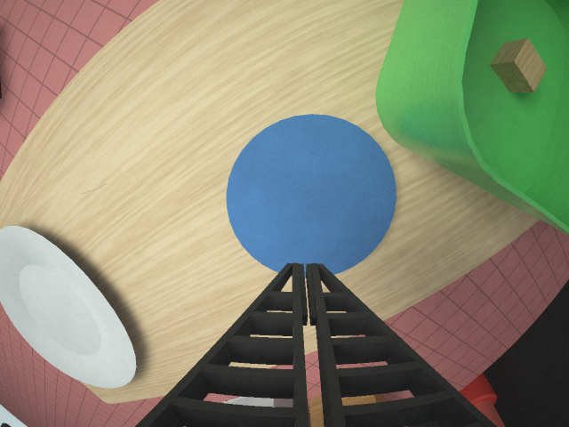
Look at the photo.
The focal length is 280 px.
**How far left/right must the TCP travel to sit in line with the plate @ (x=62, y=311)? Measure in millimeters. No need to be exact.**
224mm left

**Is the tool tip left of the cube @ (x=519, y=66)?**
Yep

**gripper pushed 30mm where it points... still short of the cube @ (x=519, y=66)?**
Yep

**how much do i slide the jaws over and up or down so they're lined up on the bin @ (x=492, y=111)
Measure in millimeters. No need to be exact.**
132mm right; 63mm up

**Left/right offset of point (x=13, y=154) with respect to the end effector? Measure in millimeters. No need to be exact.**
236mm left

